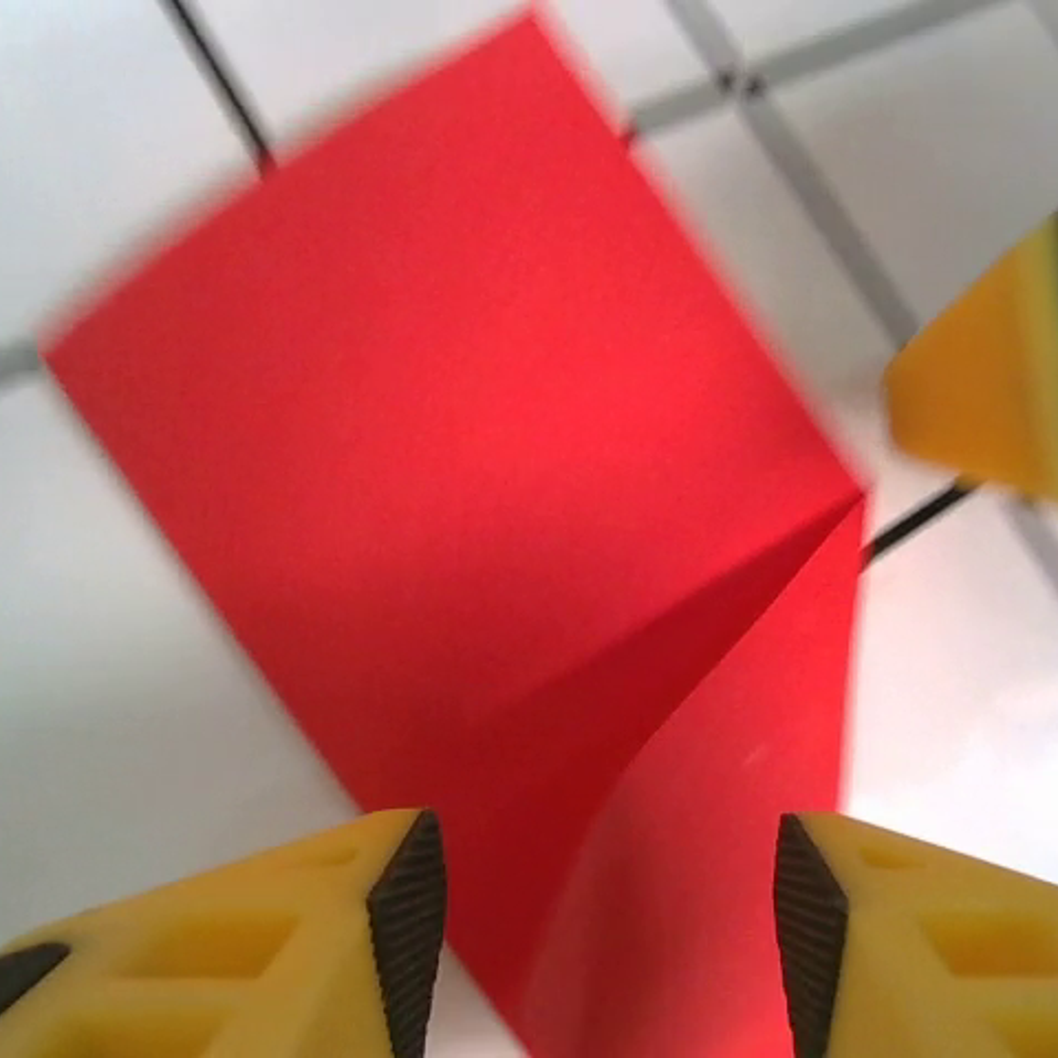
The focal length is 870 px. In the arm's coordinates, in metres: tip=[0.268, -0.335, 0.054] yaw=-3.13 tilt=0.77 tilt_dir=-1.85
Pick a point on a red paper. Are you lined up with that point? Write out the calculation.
Red paper: pixel (448, 417)
Where the gripper would land if it went straight down: (524, 827)
Gap right in the picture ≈ -0.015 m
Gap up in the picture ≈ 0.068 m
Picture right, in the arm's axes = (cos(yaw), sin(yaw)) = (cos(-3.13), sin(-3.13)) = (-1.000, -0.012)
Picture up, in the arm's axes = (-sin(yaw), cos(yaw)) = (0.012, -1.000)
Move = gap right · picture right + gap up · picture up = -0.015 · (-1.000, -0.012) + 0.068 · (0.012, -1.000) = (0.016, -0.068) m
Target = tip + move = (0.268, -0.335) + (0.016, -0.068) = (0.284, -0.403) m
Distance to move = √(0.016² + (-0.068)²) = 0.070 m
Lined up (within 0.02 m)? 0.070 ≥ 0.02, so no
